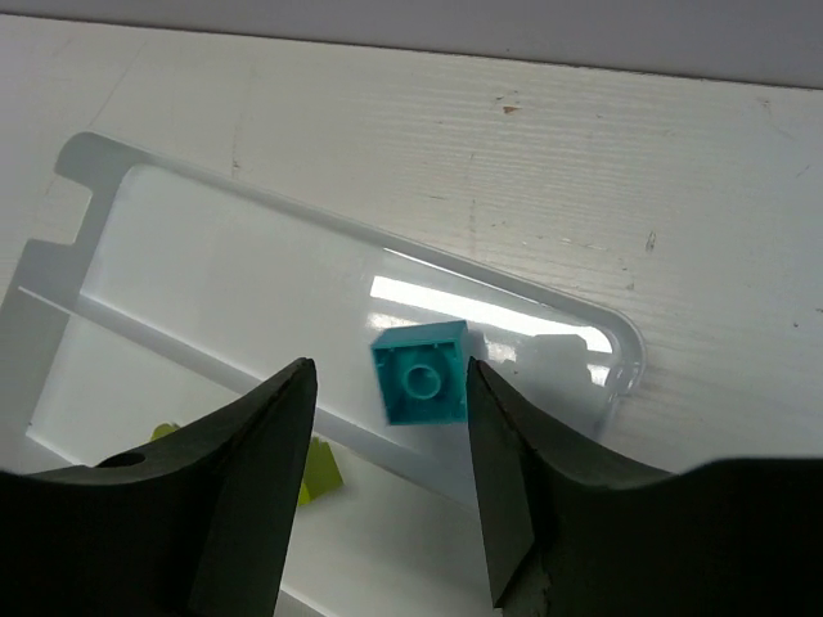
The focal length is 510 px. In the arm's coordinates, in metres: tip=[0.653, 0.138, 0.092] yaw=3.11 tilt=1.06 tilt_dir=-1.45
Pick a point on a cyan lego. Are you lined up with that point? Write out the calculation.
Cyan lego: at (421, 360)
Going straight down, the gripper lands at: (418, 376)
Offset right in the image ≈ 0.000 m
Offset up in the image ≈ 0.006 m
Image right, in the arm's axes = (cos(yaw), sin(yaw)) = (cos(3.11), sin(3.11)) = (-1.000, 0.032)
Image up, in the arm's axes = (-sin(yaw), cos(yaw)) = (-0.032, -1.000)
Move = offset right × image right + offset up × image up = 0.000 × (-1.000, 0.032) + 0.006 × (-0.032, -1.000) = (0.000, -0.006) m
Target = tip + move = (0.653, 0.138) + (0.000, -0.006) = (0.653, 0.132) m
Distance to move = √(0.000² + (-0.006)²) = 0.006 m
Lined up (within 0.02 m)? 0.006 < 0.02, so yes
